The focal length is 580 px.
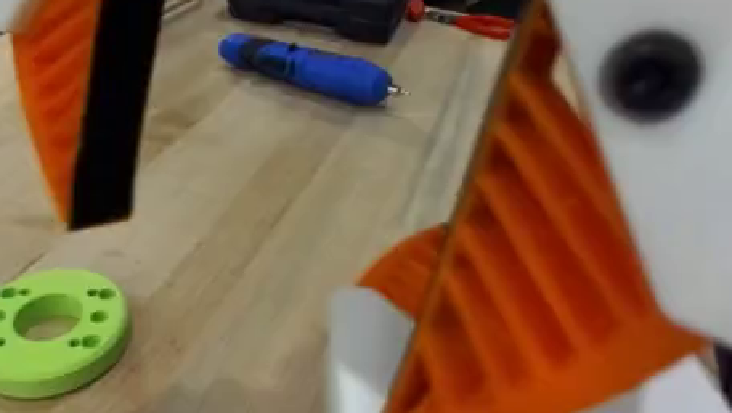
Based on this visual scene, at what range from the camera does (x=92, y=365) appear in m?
0.310

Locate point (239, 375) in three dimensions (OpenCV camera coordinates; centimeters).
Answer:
(-7.4, 9.9, 33.7)

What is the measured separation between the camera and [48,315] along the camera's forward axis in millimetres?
345

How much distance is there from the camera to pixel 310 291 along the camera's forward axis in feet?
1.317

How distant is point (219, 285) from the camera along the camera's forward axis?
39.5cm

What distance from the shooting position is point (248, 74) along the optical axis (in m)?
0.676

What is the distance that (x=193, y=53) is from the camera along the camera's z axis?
2.315ft

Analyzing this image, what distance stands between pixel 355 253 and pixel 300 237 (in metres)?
0.044

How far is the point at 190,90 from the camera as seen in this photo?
62.5cm

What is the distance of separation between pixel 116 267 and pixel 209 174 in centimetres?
13.3

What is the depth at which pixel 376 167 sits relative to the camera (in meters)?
0.544

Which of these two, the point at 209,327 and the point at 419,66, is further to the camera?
the point at 419,66

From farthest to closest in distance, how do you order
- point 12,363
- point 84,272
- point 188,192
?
point 188,192
point 84,272
point 12,363

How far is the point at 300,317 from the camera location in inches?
15.04

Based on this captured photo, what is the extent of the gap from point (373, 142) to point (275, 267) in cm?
21.0

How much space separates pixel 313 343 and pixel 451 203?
20.4 cm

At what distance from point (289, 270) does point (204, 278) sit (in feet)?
0.198

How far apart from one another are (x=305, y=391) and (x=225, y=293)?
0.309 ft

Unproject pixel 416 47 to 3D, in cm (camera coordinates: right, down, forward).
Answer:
(6.7, -21.5, 80.5)

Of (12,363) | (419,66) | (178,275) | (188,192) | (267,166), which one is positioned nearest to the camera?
(12,363)

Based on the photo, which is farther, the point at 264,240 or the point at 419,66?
the point at 419,66

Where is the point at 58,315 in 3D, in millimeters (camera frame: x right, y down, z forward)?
(-191, 68, 347)

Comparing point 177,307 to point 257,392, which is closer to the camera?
point 257,392
